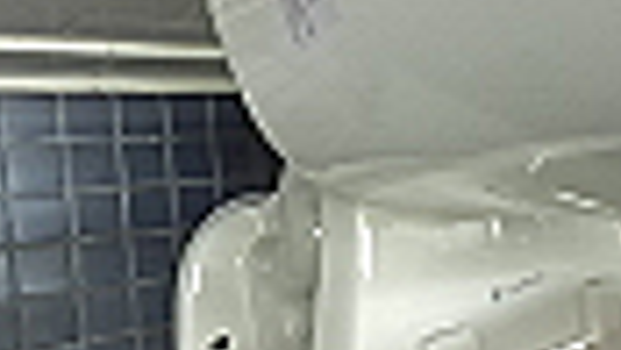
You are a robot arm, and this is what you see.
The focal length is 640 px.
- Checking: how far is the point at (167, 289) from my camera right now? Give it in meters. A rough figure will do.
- 0.76 m
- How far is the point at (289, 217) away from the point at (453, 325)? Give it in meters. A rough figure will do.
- 0.31 m
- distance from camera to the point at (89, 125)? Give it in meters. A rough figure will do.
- 0.74 m
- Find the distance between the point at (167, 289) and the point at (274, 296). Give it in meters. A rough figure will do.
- 0.12 m
